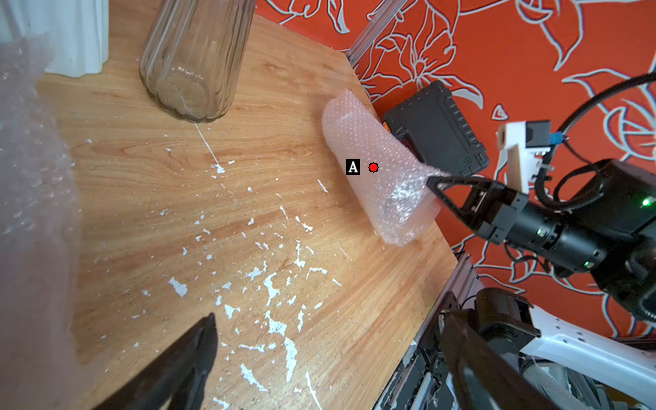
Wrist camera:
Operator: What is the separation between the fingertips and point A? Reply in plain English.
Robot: Point A is 29.4cm away.
